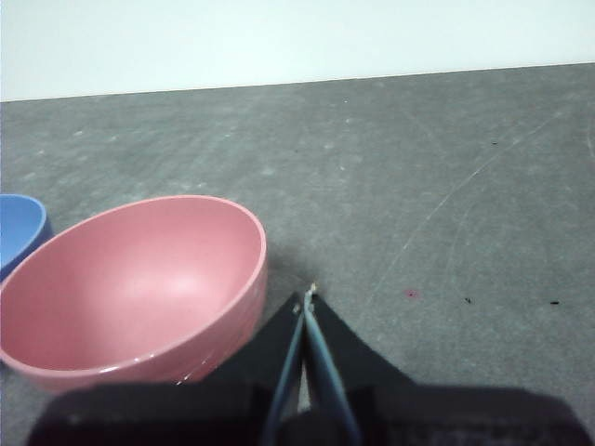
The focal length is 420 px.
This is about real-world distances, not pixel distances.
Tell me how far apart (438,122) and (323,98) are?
207 mm

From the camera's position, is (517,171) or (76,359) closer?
(76,359)

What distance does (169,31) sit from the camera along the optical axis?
0.748 metres

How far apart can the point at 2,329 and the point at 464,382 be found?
24.8 cm

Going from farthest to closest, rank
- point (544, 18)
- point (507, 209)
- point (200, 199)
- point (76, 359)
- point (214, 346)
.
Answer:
1. point (544, 18)
2. point (507, 209)
3. point (200, 199)
4. point (76, 359)
5. point (214, 346)

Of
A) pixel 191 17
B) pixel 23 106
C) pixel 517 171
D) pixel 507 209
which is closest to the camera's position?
pixel 507 209

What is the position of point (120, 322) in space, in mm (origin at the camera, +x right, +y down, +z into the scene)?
(-127, 70, 289)

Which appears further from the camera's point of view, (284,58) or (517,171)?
(284,58)

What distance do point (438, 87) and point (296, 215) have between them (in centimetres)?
38.9

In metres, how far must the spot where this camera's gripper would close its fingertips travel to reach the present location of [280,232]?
0.247

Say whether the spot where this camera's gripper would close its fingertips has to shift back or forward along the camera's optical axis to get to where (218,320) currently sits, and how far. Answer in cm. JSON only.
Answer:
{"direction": "forward", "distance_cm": 6.0}

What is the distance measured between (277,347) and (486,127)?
0.495 meters

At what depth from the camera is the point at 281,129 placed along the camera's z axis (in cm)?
58.7

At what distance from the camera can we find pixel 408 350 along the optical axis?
0.260 metres

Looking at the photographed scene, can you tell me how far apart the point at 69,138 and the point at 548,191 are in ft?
2.131

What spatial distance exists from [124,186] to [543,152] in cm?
46.5

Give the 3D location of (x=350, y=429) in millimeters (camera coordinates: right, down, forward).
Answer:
(8, 35, 72)

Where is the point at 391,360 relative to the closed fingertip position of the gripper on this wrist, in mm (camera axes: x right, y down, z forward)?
(53, 58, 122)

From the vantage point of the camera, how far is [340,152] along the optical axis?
50.1 cm

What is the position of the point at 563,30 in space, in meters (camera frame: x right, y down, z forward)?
(0.404, -0.300, 0.655)

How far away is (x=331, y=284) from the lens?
316 mm

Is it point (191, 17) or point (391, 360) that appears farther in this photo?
point (191, 17)

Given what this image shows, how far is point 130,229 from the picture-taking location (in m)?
0.300

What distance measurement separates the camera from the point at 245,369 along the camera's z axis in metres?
0.084

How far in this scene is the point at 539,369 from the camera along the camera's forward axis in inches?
9.39

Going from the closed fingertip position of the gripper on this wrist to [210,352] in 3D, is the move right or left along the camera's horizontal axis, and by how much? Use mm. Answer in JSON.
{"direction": "left", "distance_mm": 45}

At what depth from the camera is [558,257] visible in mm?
309
